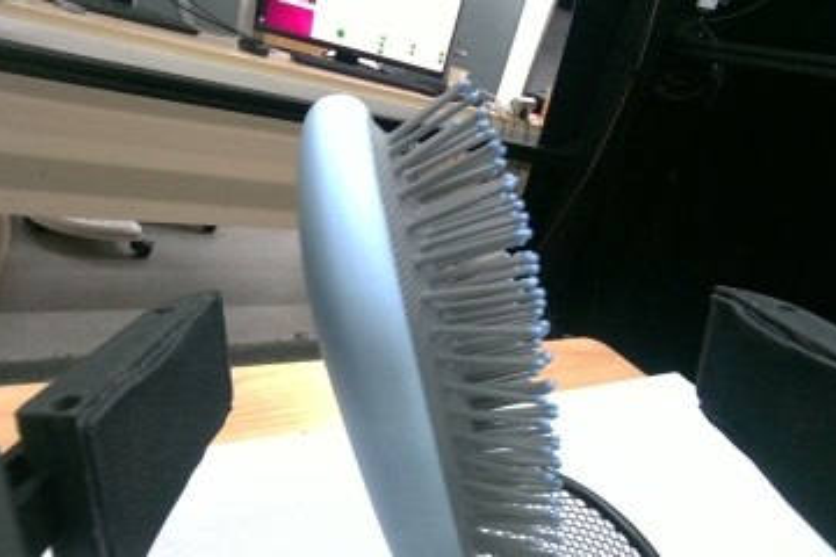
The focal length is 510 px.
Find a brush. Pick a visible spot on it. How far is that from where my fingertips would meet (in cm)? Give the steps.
Where the fingertips would meet: pixel (455, 311), depth ≈ 11.4 cm
Brush: pixel (426, 295), depth ≈ 8.2 cm
Forward = object depth - fingertip depth = 8.2 - 11.4 = -3.2 cm
Right of the fingertips ≈ -0.7 cm
Down from the fingertips ≈ -0.5 cm
Straight-line distance = sqrt(forward^2 + right^2 + down^2) = sqrt((-3.2)^2 + (-0.7)^2 + (-0.5)^2) = 3.3 cm
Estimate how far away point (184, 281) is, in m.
1.644
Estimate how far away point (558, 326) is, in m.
1.520
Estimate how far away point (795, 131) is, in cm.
106.2
